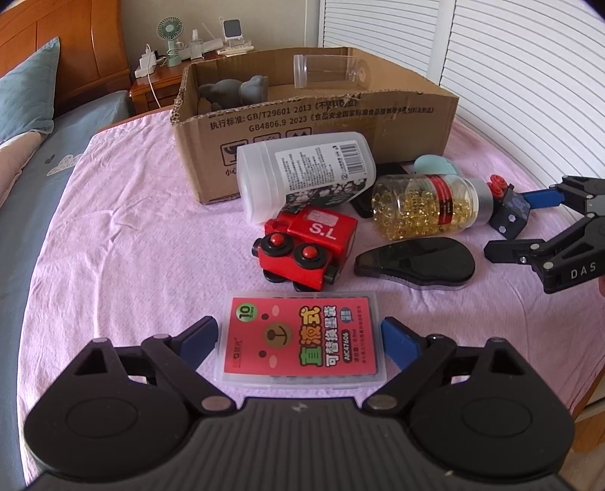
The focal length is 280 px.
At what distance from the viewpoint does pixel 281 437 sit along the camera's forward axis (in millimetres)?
48

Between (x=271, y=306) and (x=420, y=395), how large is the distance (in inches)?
4.06

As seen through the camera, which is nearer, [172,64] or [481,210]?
[481,210]

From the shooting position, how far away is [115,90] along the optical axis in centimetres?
73.2

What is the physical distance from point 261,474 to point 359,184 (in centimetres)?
16.3

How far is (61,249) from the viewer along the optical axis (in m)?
0.189

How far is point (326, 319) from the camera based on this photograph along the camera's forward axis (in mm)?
149

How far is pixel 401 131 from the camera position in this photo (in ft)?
0.711

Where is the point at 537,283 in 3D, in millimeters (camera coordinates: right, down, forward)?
(195, 25, 167)

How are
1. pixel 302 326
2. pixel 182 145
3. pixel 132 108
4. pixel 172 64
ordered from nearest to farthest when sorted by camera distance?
pixel 302 326 < pixel 182 145 < pixel 132 108 < pixel 172 64

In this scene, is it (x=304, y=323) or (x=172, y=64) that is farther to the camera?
(x=172, y=64)

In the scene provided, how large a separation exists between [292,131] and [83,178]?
0.256 metres

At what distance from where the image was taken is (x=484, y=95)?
0.427 m

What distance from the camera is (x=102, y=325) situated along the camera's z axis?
0.488 ft

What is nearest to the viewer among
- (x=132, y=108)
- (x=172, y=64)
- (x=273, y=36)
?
(x=132, y=108)

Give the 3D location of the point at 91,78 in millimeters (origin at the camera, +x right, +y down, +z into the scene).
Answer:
(-753, -638, 661)

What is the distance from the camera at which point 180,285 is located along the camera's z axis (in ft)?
0.562

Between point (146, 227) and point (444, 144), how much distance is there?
0.286m

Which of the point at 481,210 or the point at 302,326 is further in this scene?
the point at 481,210

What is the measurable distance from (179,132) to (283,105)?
0.072m

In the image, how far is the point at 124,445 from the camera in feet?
0.127

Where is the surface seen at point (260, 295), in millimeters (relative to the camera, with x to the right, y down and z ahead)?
(-22, 25, 164)

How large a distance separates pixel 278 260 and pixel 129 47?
120.3 cm
